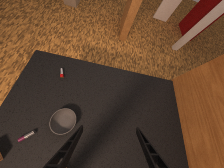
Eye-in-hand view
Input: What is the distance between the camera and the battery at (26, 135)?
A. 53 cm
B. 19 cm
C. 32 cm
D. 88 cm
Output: C
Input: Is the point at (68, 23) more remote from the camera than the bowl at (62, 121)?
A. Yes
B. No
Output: A
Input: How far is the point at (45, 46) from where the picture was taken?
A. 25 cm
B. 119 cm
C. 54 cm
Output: B
